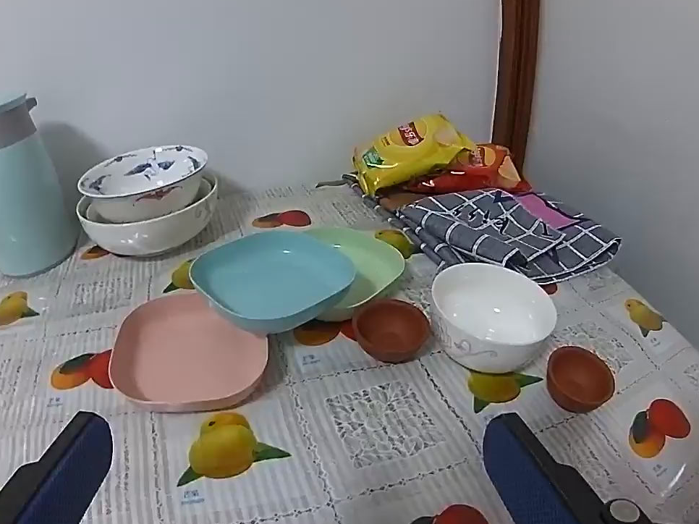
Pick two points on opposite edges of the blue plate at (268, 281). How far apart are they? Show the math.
Actual size ≈ 13.3 cm
Edges: (214, 307), (334, 248)
Apparent size = √((334 - 214)² + (307 - 248)²) = 134 px
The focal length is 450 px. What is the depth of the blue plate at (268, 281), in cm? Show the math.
Distance from the camera = focal length · actual size / apparent size = 450 · 13.3 / 134 = 44.7 cm
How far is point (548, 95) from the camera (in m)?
0.680
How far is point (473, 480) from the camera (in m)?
0.296
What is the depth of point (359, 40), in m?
0.645
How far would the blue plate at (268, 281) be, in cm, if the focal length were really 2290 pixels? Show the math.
Distance from the camera = focal length · actual size / apparent size = 2290 · 13.3 / 134 = 227.3 cm
